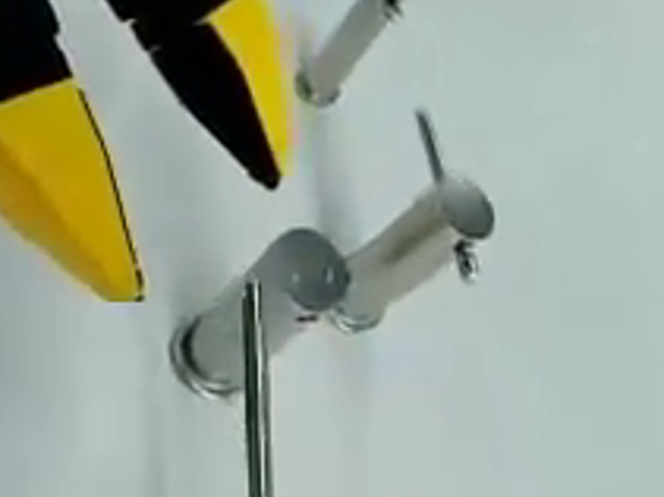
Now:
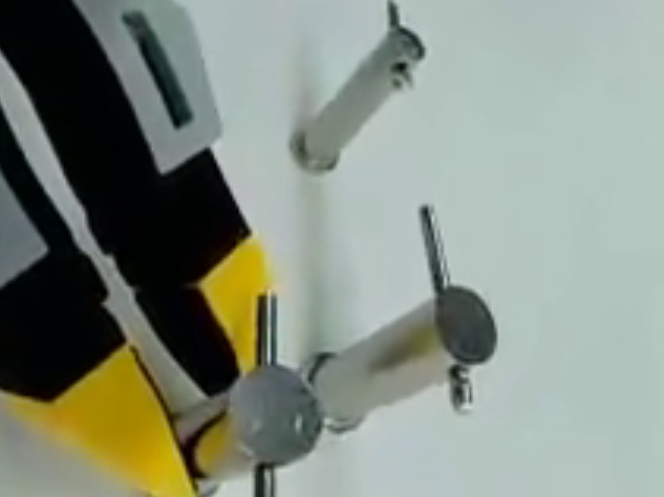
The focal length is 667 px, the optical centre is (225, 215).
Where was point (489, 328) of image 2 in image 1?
[487, 212]
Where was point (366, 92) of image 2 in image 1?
[360, 27]
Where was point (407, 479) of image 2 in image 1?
[424, 377]
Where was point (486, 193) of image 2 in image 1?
[476, 124]
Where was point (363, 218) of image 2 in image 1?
[364, 142]
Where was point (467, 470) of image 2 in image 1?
[479, 370]
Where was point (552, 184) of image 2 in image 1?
[537, 117]
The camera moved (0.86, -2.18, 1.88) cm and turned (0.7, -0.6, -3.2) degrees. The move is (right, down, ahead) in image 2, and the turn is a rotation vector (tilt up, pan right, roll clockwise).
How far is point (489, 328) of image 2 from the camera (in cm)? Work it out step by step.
In image 1: (487, 212)
Lens distortion: too large to triangulate
Estimated depth ≈ 14.5 cm
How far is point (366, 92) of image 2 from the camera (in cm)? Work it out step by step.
In image 1: (360, 27)
Lens distortion: too large to triangulate
Estimated depth ≈ 20.1 cm
